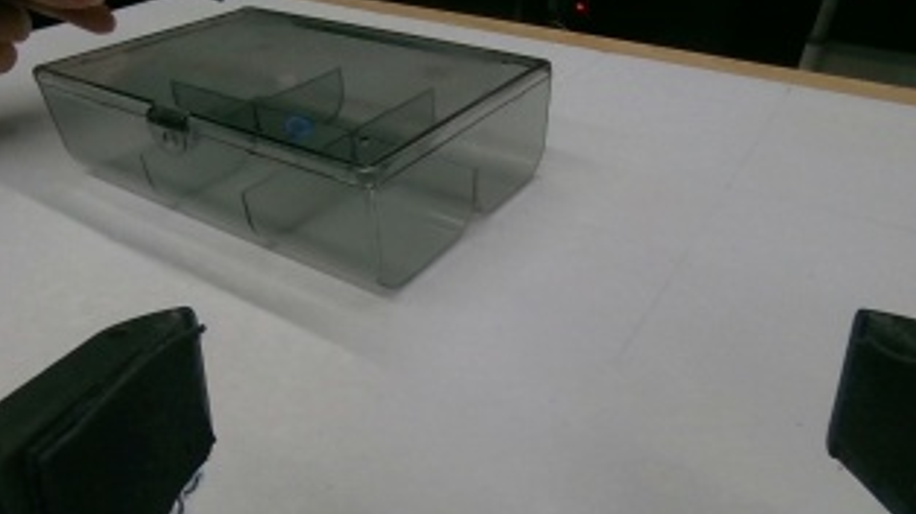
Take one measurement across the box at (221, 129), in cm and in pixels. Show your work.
Real size: about 19.9 cm
Opposite edges: (49, 99), (523, 184)
Size in the image = sqrt((523 - 49)^2 + (184 - 99)^2) = 482 px
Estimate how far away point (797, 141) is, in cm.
32.2
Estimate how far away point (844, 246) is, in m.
0.246
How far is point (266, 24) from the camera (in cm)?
31.9
